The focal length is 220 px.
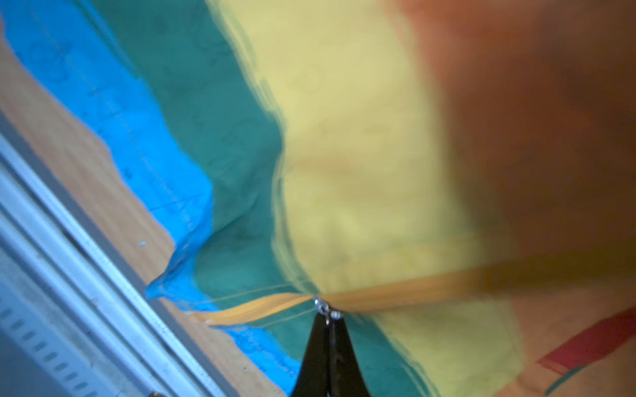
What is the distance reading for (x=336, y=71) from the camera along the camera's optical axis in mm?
85

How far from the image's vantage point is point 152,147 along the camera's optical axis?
11.2 centimetres

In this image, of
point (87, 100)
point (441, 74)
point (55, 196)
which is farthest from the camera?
point (55, 196)

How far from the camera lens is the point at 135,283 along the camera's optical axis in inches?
5.93

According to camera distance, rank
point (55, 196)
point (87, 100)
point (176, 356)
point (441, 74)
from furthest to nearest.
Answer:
point (176, 356)
point (55, 196)
point (87, 100)
point (441, 74)

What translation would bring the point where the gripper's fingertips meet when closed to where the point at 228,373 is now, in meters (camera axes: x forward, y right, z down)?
(0.070, -0.067, 0.071)

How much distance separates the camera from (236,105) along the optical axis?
0.095m

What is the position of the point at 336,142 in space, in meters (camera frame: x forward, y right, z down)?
(0.090, 0.007, -0.021)

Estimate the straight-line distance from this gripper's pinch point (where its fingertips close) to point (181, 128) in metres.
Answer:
0.104

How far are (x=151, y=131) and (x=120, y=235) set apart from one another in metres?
0.076

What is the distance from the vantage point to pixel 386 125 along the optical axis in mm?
87

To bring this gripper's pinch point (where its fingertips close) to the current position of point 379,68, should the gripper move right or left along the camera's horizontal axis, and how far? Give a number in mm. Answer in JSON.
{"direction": "right", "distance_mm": 22}

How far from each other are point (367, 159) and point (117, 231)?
0.158m

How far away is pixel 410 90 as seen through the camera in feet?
0.277

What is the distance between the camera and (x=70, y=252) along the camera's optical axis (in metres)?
0.147

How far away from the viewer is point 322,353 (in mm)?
72

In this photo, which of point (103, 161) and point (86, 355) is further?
point (86, 355)

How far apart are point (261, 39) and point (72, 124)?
0.117 meters

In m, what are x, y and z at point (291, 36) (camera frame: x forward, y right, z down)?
(0.085, -0.010, -0.058)

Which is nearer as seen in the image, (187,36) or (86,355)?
(187,36)

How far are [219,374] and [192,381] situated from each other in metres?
0.023

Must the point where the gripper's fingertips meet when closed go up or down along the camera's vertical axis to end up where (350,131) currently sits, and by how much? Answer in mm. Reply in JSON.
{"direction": "up", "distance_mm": 75}

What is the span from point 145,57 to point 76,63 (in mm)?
37

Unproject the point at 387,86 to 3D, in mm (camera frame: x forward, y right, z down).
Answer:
(84, 26, -39)

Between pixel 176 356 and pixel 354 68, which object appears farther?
pixel 176 356

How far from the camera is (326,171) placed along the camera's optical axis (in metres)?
0.093

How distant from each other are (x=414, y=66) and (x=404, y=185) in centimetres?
4.2
